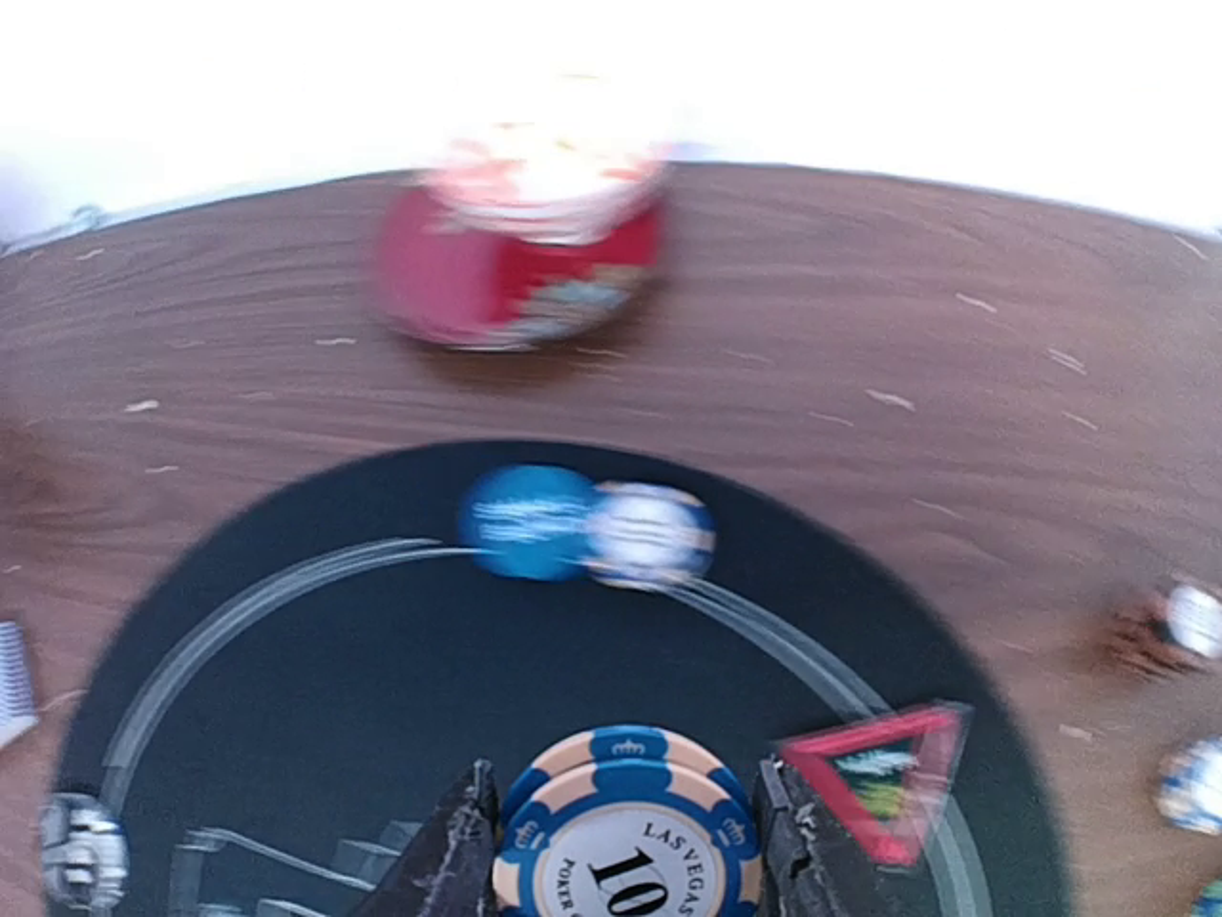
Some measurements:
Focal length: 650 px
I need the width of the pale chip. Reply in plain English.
The pale chip has a width of 5.0 cm.
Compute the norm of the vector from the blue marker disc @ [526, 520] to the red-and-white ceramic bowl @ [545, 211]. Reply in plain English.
Going straight from the blue marker disc to the red-and-white ceramic bowl covers 13.1 cm.
